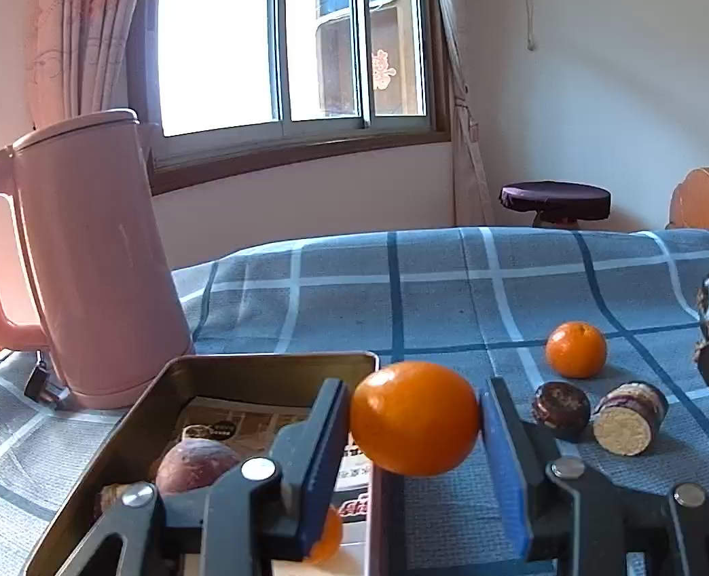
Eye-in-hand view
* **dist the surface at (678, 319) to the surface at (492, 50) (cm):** 249
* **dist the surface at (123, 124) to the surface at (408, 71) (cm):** 217
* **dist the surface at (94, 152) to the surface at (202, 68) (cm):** 113
